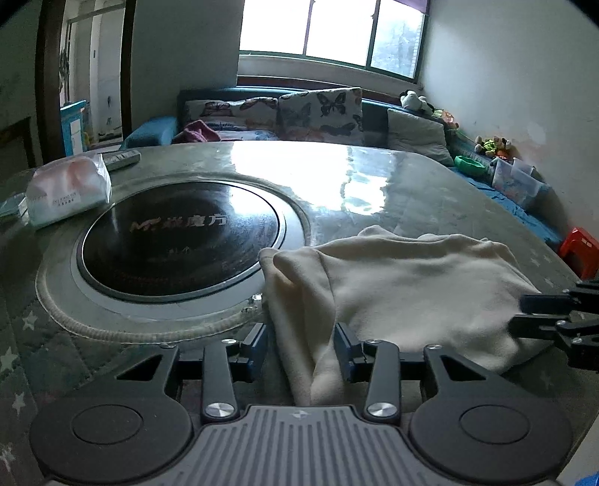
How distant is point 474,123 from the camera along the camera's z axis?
1.989m

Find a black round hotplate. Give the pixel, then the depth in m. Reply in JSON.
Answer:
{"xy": [180, 243], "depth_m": 0.259}

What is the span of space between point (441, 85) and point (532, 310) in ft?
10.145

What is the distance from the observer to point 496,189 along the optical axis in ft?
5.527

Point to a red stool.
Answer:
(580, 251)

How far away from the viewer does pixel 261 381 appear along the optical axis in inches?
6.22

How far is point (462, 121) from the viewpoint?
2.136 meters

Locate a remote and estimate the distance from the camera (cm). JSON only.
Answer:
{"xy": [120, 159], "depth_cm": 39.7}

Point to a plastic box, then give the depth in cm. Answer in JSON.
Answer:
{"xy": [517, 183], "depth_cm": 149.9}

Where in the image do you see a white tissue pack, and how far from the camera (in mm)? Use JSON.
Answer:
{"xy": [67, 191], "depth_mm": 246}

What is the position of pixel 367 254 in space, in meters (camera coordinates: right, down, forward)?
(0.056, -0.008, 0.236)

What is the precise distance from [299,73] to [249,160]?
7.767 ft

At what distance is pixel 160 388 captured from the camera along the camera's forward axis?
66 millimetres

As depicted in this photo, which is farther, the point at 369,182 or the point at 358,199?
the point at 369,182

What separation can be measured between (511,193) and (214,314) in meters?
2.168

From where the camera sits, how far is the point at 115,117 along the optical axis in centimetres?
292.1

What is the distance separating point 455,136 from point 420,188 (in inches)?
89.16

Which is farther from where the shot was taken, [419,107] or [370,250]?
[419,107]

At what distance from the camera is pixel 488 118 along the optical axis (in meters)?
1.829

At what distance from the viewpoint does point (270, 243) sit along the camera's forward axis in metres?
0.275

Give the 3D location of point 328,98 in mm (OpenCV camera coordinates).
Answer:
(182, -1141, 1681)

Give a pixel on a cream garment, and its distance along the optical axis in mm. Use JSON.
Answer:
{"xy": [404, 288], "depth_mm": 210}

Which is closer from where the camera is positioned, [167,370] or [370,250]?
[167,370]
